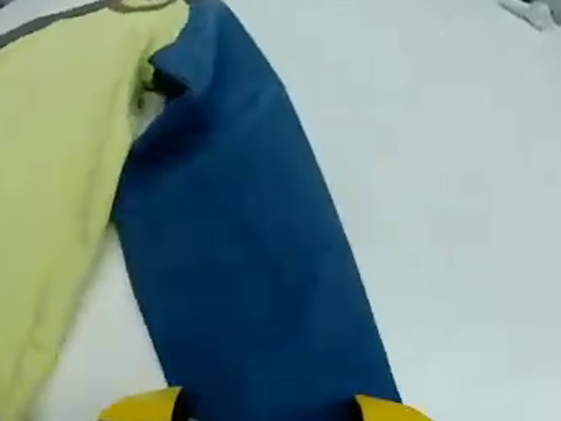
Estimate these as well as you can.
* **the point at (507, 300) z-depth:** 14.9 cm
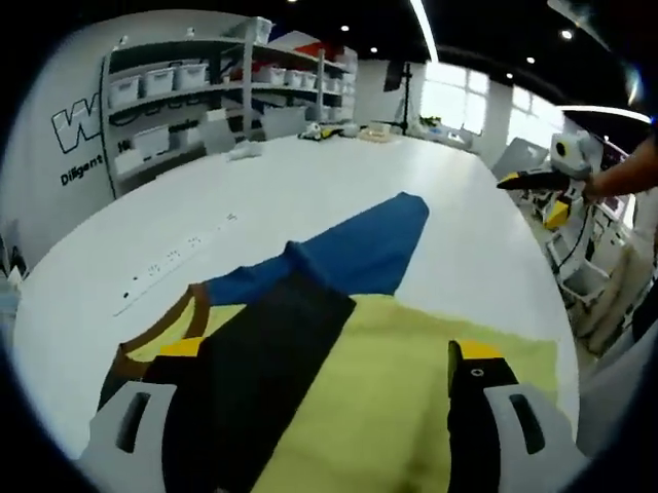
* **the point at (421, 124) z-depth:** 312.9 cm
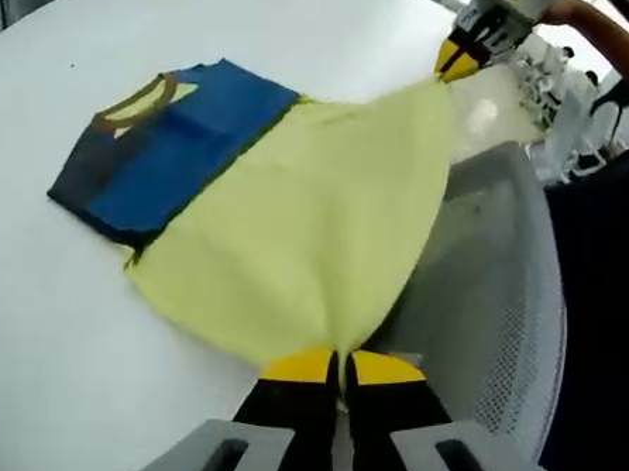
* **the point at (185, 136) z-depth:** 31.9 cm
